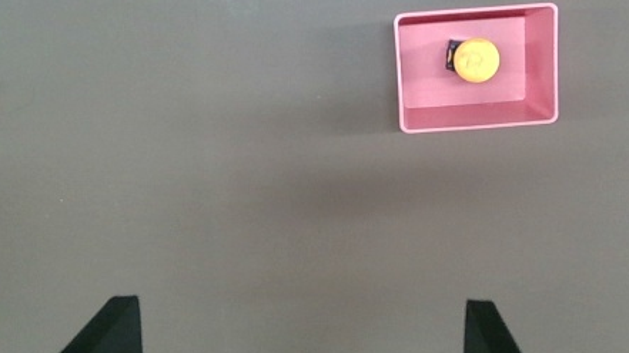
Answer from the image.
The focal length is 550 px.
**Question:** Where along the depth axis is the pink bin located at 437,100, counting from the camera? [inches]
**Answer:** ~22.4 in

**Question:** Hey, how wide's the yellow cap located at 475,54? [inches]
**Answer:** ~1.6 in

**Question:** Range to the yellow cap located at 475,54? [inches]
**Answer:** ~18.9 in

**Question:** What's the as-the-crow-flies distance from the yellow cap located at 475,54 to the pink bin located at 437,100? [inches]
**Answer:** ~3.9 in

